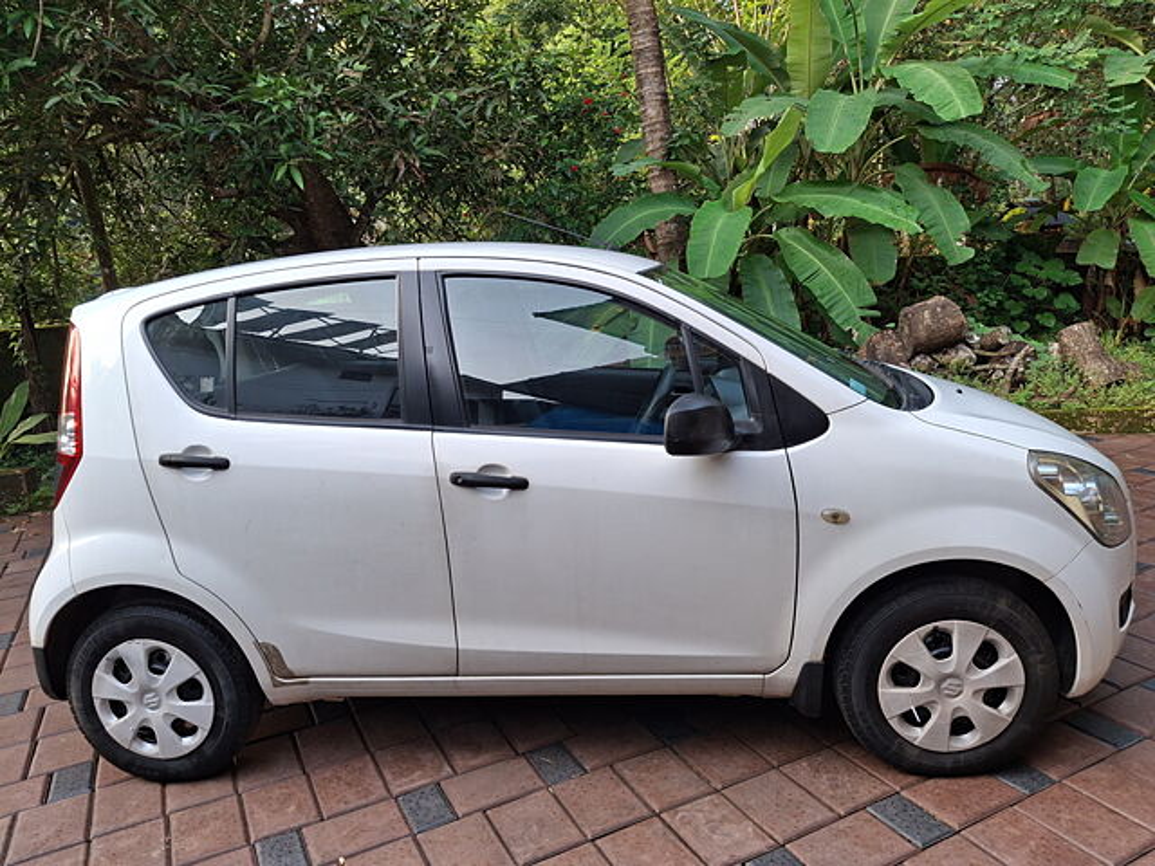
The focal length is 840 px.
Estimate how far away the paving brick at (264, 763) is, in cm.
278.1
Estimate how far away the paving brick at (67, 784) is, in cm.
274.5
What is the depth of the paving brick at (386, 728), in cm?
299.4
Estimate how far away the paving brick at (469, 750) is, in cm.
282.2
